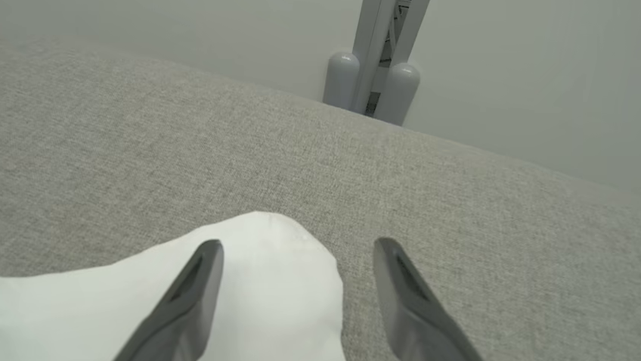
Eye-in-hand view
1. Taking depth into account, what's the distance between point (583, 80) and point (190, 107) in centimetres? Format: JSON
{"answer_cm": 40.8}
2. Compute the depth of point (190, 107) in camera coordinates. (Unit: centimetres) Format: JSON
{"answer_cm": 19.5}
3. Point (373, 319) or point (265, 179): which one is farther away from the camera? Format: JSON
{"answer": "point (265, 179)"}
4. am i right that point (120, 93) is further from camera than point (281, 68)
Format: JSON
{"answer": false}
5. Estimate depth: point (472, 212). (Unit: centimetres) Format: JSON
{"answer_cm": 17.1}
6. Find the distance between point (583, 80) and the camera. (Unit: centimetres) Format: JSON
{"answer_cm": 41.1}
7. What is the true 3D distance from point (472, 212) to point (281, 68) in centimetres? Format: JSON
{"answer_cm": 39.0}
